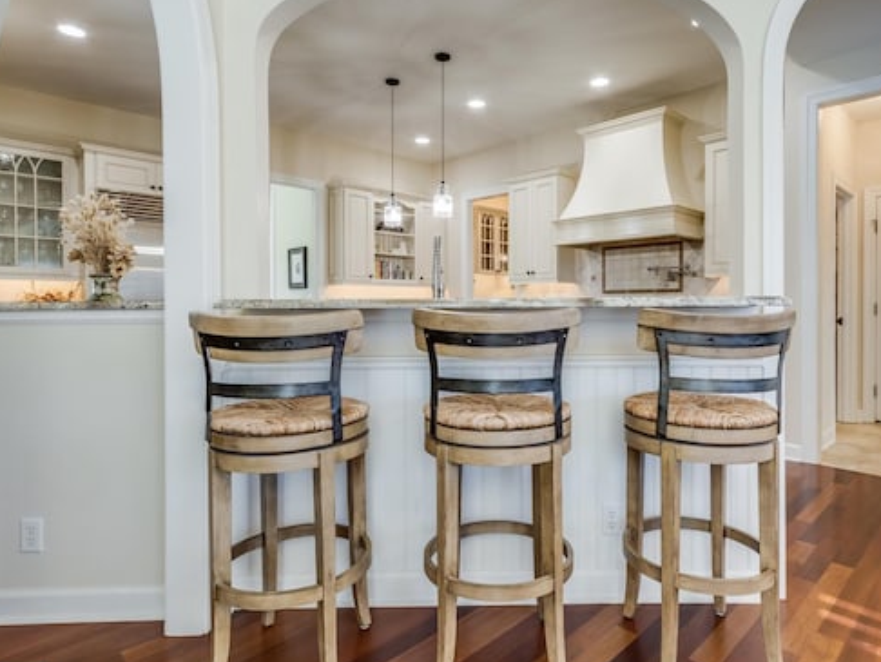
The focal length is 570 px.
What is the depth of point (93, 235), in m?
2.092
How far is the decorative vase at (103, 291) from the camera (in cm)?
211.5
